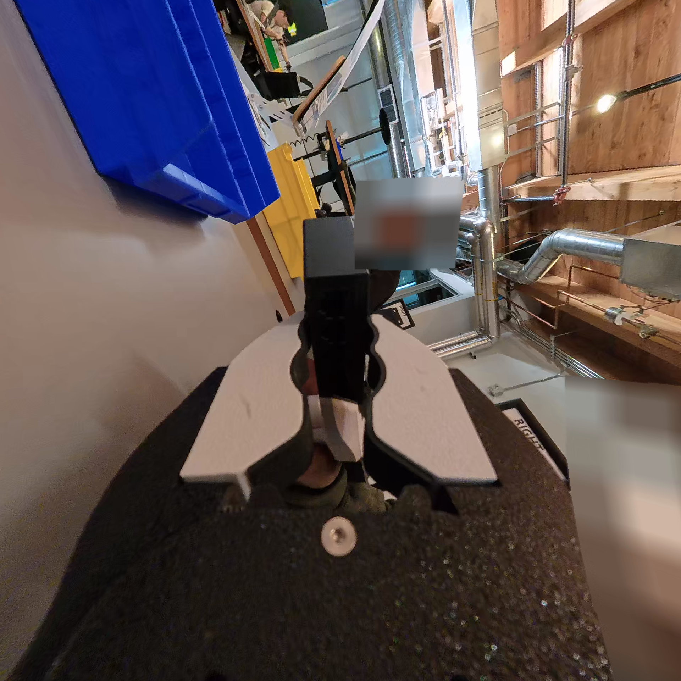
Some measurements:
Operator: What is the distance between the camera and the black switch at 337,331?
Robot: About 4.8 inches from the camera.
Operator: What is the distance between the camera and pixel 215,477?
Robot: About 2.4 inches from the camera.
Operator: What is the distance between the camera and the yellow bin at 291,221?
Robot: About 26.1 inches from the camera.
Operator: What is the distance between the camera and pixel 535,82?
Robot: About 122.1 inches from the camera.
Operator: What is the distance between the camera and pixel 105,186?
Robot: About 8.9 inches from the camera.
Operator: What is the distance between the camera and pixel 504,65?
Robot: About 119.0 inches from the camera.
